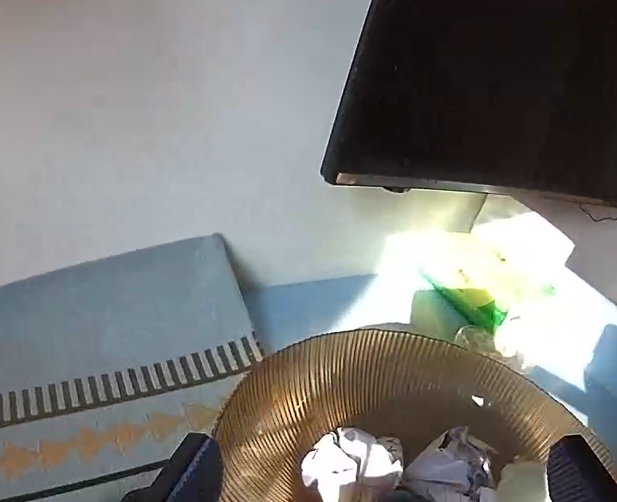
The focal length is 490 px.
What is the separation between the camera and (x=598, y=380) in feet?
1.531

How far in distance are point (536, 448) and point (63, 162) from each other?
15.72 inches

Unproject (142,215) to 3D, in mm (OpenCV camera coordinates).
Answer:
(-133, -30, 375)

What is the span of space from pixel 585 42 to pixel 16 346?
1.713 ft

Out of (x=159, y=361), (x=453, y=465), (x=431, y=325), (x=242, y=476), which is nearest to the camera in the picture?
(x=242, y=476)

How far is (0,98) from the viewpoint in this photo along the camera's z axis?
271 millimetres

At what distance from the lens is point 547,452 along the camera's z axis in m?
0.298

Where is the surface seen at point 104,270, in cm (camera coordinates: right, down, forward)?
(-16.6, 1.2, 37.2)

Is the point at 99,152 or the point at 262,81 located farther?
the point at 262,81

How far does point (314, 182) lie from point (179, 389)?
215 millimetres

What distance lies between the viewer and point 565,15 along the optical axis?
1.055 ft

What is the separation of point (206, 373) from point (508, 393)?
22.9 cm

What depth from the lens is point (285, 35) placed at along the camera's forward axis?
35.0 centimetres

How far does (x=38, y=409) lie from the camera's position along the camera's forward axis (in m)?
0.292

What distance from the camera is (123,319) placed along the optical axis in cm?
36.5

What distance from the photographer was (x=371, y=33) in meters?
0.276

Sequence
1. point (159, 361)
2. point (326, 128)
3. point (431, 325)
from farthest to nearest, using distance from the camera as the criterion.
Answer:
1. point (431, 325)
2. point (326, 128)
3. point (159, 361)

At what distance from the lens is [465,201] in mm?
557

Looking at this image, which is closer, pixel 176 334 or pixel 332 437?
pixel 332 437

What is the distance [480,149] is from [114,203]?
0.286 m

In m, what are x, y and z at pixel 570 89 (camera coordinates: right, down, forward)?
(0.224, -0.149, 0.372)

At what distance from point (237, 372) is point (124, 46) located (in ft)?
0.827

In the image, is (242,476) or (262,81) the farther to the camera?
(262,81)
